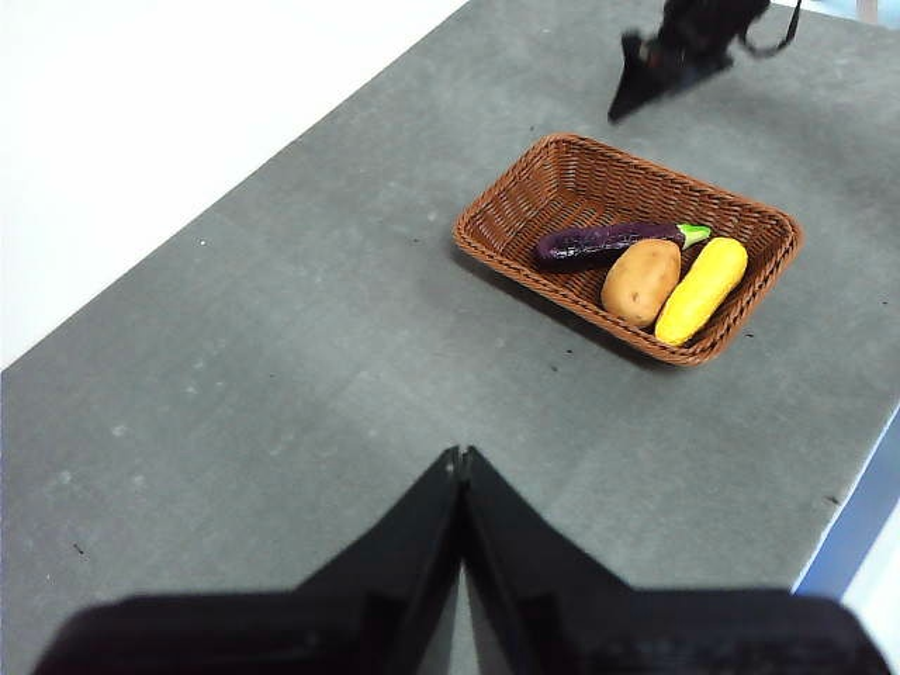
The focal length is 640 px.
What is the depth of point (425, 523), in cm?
9.5
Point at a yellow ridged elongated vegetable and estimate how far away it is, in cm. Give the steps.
Pixel: (720, 266)
Edges: (684, 280), (718, 305)
Size in pixels = sqrt((718 - 684)^2 + (305 - 280)^2) = 42 px
Real size ≈ 3.6 cm
Depth = focal length * real size / size in pixels = 640 * 3.6 / 42 = 54.9 cm
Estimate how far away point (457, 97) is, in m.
0.89
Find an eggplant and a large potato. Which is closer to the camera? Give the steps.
Eggplant: pixel (573, 249), depth ≈ 63.7 cm
Large potato: pixel (641, 277), depth ≈ 57.2 cm
Compare the depths: 57.2 < 63.7
Closer: large potato
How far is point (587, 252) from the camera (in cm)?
63.4
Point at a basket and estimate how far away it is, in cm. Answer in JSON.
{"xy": [573, 182], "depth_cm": 72.9}
